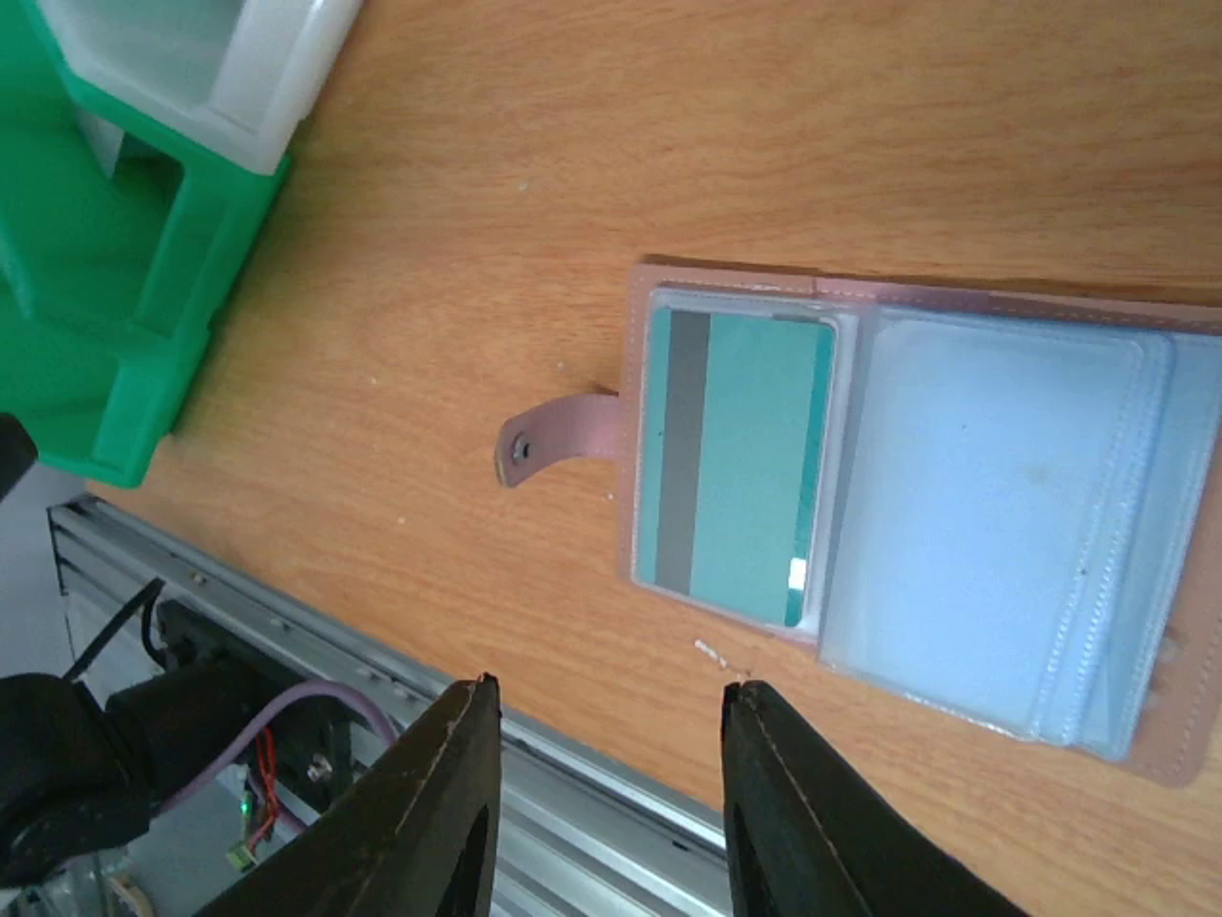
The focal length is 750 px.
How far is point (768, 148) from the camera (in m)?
0.196
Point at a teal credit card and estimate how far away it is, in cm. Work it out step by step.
Location: (736, 383)
Endpoints: (722, 607), (744, 316)
Size in the image = √((744 - 722)² + (607 - 316)²) = 292 px
True size ≈ 8.6 cm
Distance from the camera = focal length × true size / size in the image = 750 × 8.6 / 292 = 22.1 cm
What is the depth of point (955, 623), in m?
0.177
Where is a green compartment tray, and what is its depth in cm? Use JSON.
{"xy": [121, 262], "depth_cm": 35.6}
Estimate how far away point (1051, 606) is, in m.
0.165
